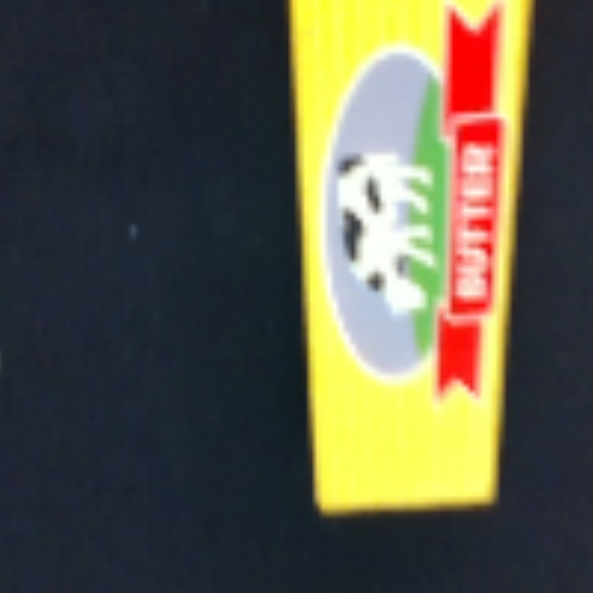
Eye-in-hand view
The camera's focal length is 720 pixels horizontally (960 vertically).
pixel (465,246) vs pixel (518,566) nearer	Pixel (465,246)
